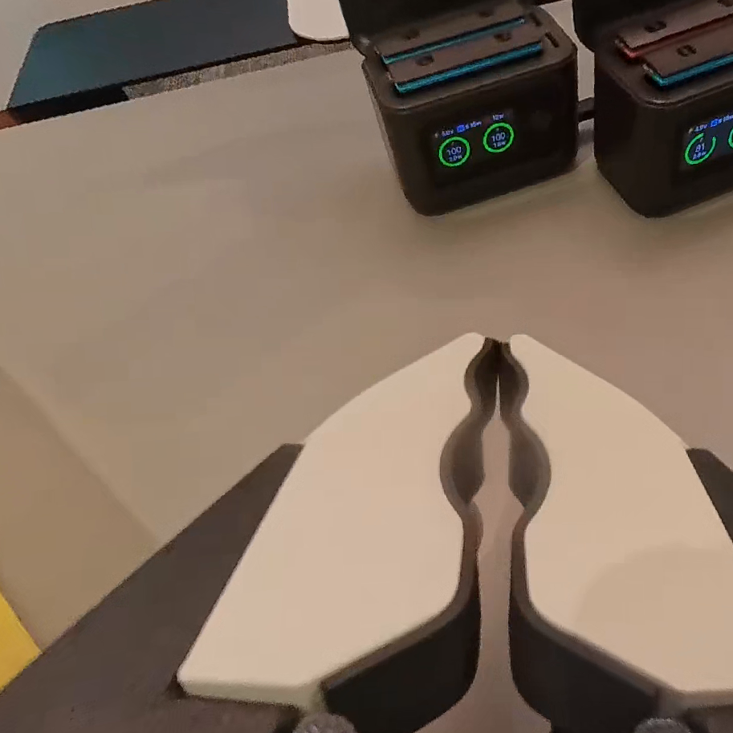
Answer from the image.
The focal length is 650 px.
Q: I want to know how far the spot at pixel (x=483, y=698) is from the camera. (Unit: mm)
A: 157
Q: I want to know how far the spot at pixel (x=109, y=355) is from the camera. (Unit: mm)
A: 271
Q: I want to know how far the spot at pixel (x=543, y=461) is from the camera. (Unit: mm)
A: 89
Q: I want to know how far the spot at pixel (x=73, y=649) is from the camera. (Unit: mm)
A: 73
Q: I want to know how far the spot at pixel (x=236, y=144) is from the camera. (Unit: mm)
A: 335
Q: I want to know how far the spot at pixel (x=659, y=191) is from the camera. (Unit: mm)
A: 223
